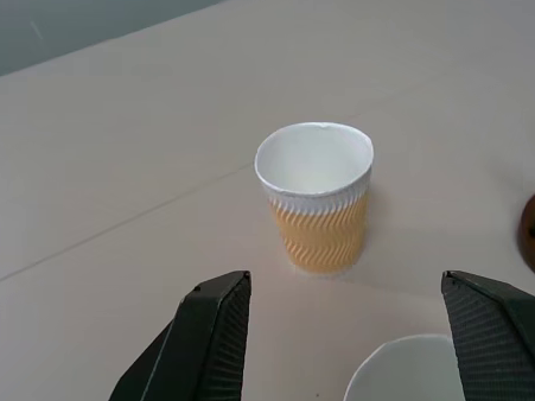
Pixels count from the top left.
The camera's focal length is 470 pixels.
The longest side of the tan-yellow ribbed paper cup at (312, 165) is approximately ten centimetres.
